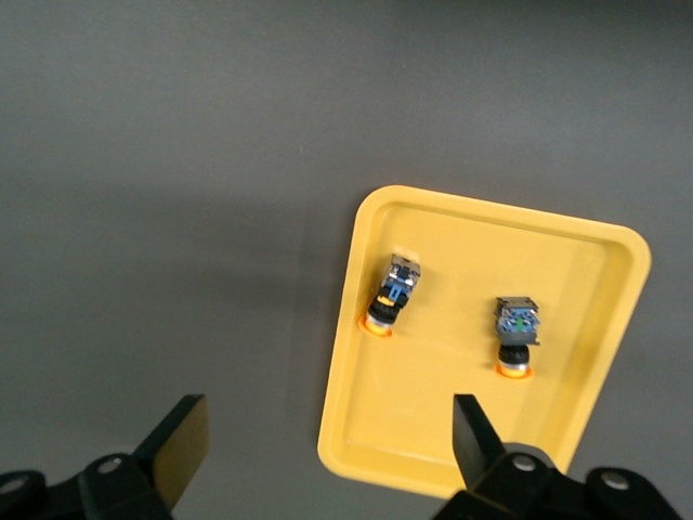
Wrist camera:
How much farther away does the surface at (x=267, y=444) sit than the tray at (x=585, y=282)? 10.3 centimetres.
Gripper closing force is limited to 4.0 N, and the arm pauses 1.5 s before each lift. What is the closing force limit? The gripper's closing force is limited to 4.0 N.
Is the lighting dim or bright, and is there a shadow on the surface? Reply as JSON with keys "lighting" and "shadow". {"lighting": "dim", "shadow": true}
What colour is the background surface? Dark grey
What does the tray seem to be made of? Smooth plastic
